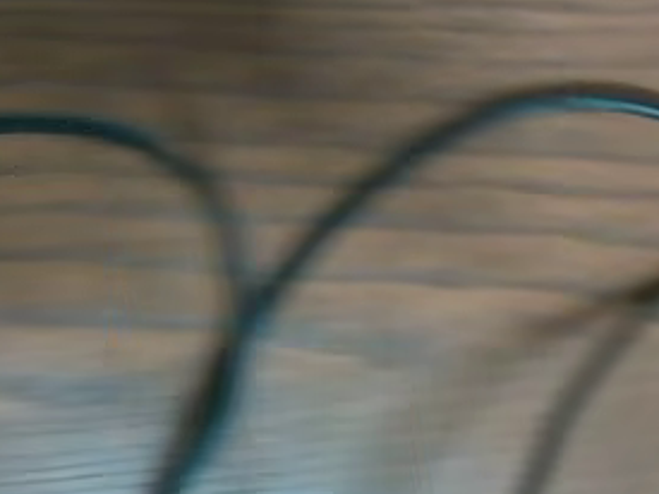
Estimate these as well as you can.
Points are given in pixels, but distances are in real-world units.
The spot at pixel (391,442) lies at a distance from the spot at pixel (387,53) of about 103 millimeters.
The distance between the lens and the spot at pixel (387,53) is 212 millimeters.
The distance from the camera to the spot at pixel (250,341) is 202 millimeters.
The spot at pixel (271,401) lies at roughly 202 millimeters from the camera.
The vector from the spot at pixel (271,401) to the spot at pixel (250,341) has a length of 17 millimeters.
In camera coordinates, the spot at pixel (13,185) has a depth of 190 millimeters.
